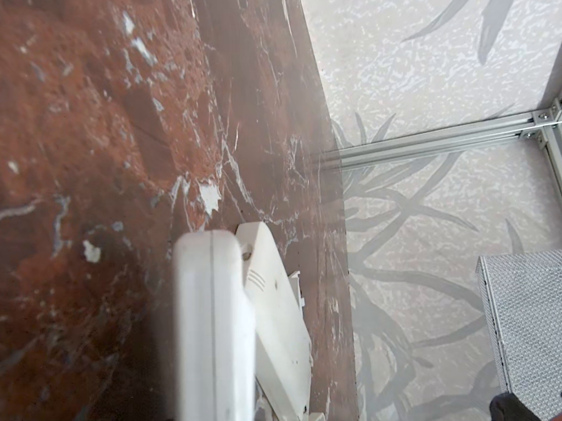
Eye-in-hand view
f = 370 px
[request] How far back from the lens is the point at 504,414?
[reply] approx. 193 millimetres
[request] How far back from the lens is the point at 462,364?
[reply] approx. 657 millimetres
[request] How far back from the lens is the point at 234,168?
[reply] approx. 198 millimetres
